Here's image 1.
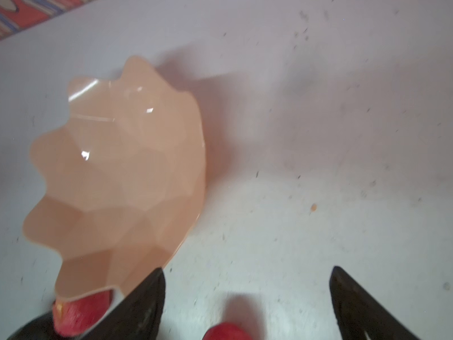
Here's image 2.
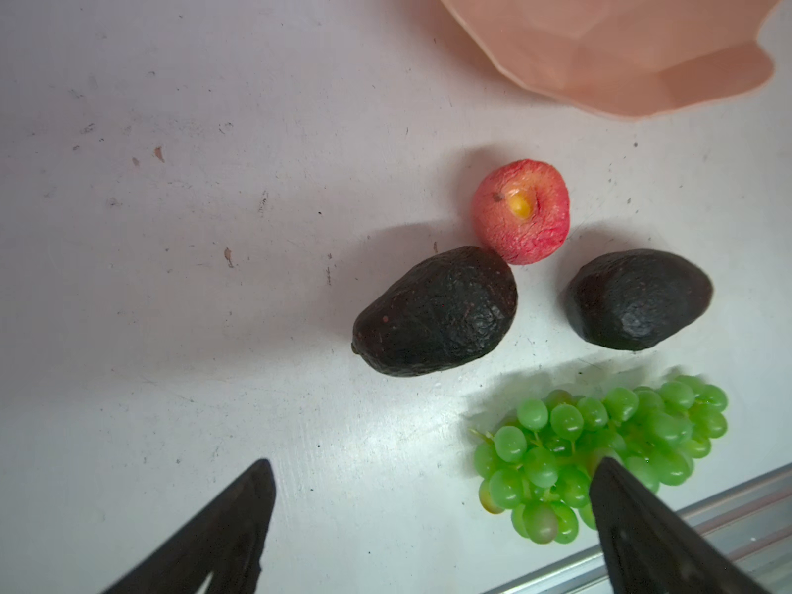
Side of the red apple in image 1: left.
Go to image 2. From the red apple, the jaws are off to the left as seen in the photo.
